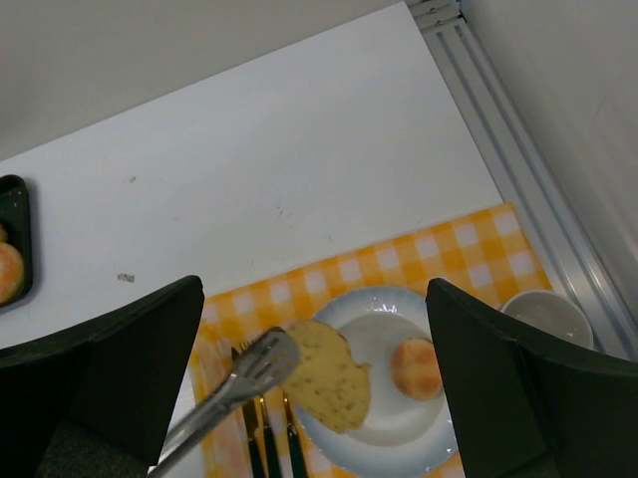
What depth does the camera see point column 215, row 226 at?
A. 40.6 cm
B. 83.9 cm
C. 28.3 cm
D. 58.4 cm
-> D.
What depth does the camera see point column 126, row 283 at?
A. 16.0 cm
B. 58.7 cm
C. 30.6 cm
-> B.
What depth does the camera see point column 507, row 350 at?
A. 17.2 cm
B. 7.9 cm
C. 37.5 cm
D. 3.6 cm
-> B.
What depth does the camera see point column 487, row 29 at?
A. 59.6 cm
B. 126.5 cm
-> A.
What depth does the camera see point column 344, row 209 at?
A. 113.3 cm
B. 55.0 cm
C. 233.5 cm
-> B.
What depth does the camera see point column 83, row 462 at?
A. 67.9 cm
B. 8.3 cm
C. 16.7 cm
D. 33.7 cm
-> B.
